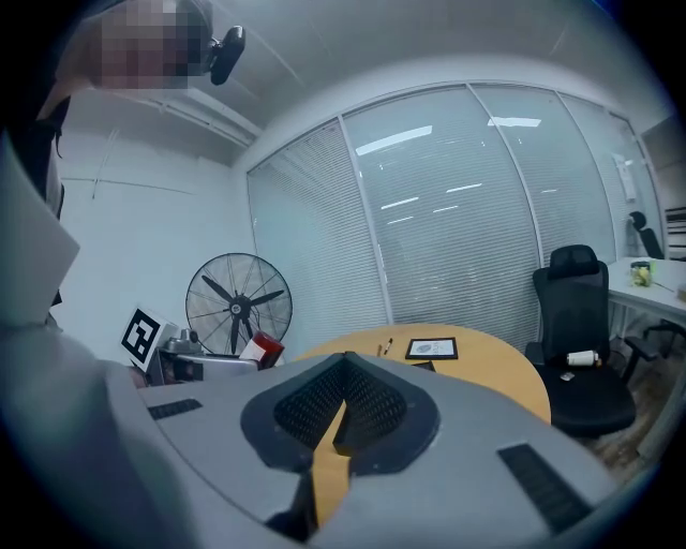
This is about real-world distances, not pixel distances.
The direct distance between the point at x=390, y=317 and the point at x=236, y=236 works out to 153.6 centimetres.
The depth at the point at x=236, y=236 is 137.5 centimetres.
The z-distance from the camera to the point at x=270, y=360 is 17.5 centimetres.
